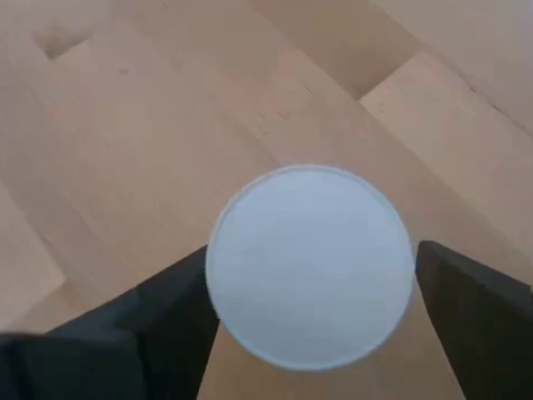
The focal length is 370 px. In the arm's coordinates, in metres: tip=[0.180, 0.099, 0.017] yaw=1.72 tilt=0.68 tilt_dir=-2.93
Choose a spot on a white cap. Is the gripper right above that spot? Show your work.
White cap: pixel (310, 263)
Spot straight below the gripper: (330, 258)
Offset right in the image ≈ -0.006 m
Offset up in the image ≈ -0.005 m
Image right, in the arm's axes = (cos(yaw), sin(yaw)) = (cos(1.72), sin(1.72)) = (-0.149, 0.989)
Image up, in the arm's axes = (-sin(yaw), cos(yaw)) = (-0.989, -0.149)
Move = offset right × image right + offset up × image up = -0.006 × (-0.149, 0.989) + (-0.005) × (-0.989, -0.149) = (0.006, -0.005) m
Target = tip + move = (0.180, 0.099) + (0.006, -0.005) = (0.186, 0.094) m
Distance to move = √(0.006² + (-0.005)²) = 0.008 m
Lined up (within 0.02 m)? 0.008 < 0.02, so yes
